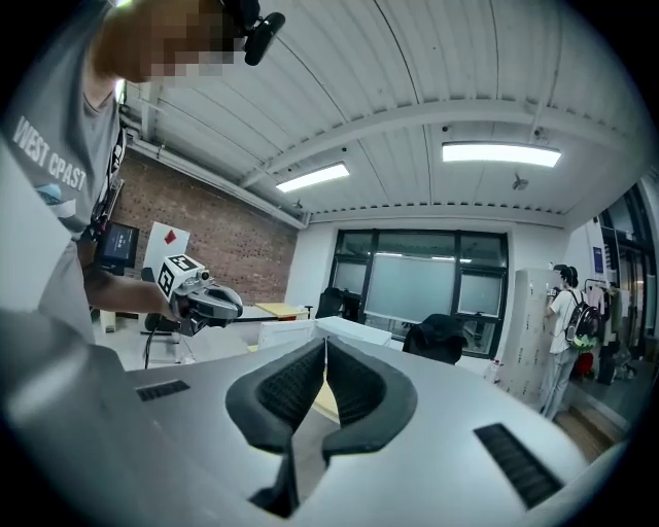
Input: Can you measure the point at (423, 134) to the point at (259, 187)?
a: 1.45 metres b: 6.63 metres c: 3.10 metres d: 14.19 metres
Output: c
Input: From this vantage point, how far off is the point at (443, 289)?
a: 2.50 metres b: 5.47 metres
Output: a
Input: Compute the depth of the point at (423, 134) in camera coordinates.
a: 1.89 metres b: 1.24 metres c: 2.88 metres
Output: b
